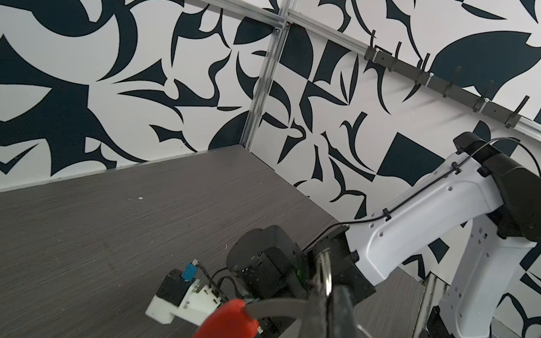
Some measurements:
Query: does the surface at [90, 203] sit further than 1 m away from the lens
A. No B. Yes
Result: A
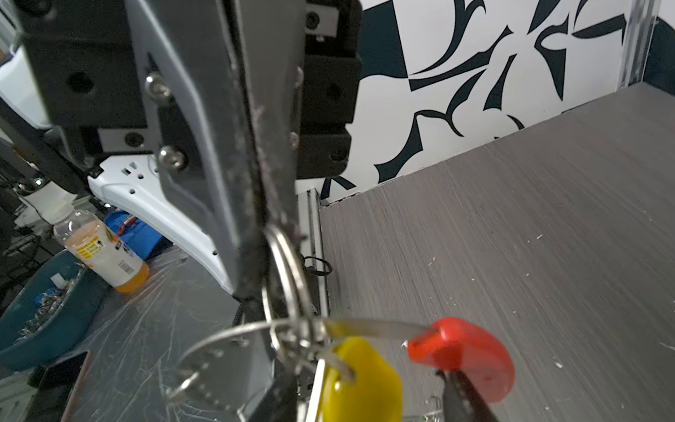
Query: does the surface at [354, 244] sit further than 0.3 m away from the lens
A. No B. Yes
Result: B
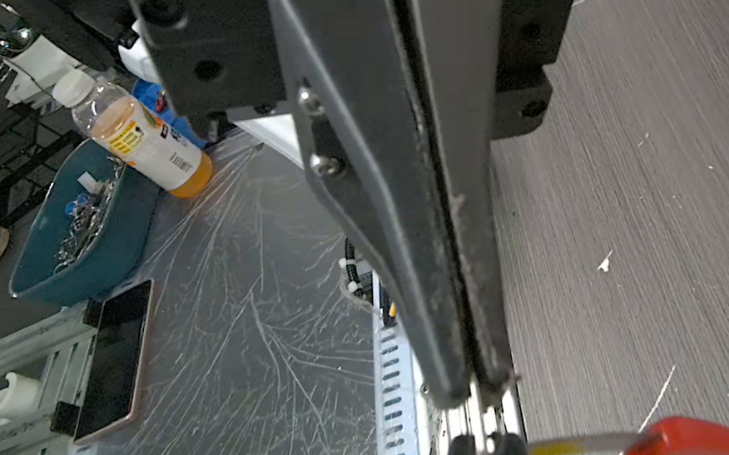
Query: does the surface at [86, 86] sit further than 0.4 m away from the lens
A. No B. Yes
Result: B
